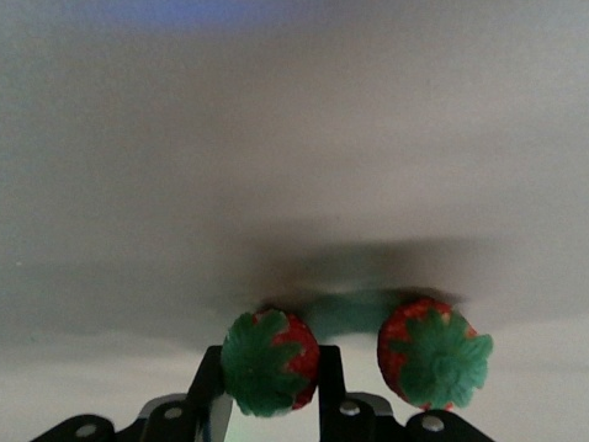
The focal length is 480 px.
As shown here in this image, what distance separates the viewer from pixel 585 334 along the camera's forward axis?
15.7cm

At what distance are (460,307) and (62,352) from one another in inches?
5.53

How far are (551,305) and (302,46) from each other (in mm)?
114

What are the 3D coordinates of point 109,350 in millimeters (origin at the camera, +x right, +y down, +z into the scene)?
(-66, 46, 174)

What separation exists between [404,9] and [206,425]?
0.109 meters

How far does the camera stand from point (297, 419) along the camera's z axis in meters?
0.211

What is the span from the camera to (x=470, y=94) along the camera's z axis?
0.093 m

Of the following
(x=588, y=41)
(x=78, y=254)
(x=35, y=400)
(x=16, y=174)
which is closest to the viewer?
(x=588, y=41)

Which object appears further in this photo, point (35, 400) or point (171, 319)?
point (35, 400)

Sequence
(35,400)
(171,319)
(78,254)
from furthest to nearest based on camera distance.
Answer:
1. (35,400)
2. (171,319)
3. (78,254)

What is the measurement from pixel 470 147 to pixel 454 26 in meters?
0.029

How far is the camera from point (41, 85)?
0.311ft

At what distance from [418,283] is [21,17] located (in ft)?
0.379

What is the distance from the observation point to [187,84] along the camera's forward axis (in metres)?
0.094

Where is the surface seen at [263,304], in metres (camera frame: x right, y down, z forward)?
(-0.010, 0.026, 0.149)

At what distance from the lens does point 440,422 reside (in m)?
0.109

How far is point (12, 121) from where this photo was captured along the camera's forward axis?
102 mm

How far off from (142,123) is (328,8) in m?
0.046

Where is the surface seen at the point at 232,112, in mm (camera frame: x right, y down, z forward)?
(-13, -23, 98)

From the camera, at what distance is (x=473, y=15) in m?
0.081

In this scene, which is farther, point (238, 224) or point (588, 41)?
point (238, 224)

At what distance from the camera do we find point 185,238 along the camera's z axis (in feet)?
0.420

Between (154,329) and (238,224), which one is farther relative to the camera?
(154,329)
